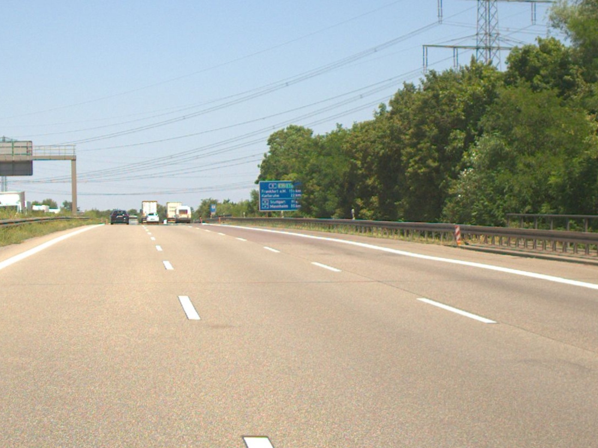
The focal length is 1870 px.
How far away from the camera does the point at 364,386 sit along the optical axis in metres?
15.3

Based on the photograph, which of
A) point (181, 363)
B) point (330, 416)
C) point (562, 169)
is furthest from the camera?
point (562, 169)

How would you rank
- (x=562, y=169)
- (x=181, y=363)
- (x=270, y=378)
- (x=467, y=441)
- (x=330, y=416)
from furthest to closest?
(x=562, y=169), (x=181, y=363), (x=270, y=378), (x=330, y=416), (x=467, y=441)

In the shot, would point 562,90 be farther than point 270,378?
Yes

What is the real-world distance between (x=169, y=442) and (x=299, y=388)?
359 cm

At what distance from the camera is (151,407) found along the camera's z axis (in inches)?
532

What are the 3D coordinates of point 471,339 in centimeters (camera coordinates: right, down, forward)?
(189, 125, 2060)

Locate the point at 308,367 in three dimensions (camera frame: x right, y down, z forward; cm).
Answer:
(8, 129, 1692)

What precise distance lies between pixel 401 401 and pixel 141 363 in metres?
3.58

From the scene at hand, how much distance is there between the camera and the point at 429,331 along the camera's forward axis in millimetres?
21561

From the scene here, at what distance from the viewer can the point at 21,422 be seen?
12484mm

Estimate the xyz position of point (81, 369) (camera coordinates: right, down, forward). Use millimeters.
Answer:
(-1931, 1280, 16496)

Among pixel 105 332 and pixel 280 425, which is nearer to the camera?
pixel 280 425

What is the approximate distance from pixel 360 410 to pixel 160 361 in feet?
13.7

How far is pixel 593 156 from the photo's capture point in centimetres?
6863

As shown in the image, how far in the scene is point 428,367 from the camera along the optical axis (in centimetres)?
1709

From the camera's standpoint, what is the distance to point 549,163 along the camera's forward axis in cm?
7621

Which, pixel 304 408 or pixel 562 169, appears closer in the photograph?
pixel 304 408

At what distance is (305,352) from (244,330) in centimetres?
317

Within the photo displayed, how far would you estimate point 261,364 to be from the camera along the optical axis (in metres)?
17.1

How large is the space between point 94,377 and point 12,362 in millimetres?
1586

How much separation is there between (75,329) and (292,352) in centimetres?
379

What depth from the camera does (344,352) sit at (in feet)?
60.9
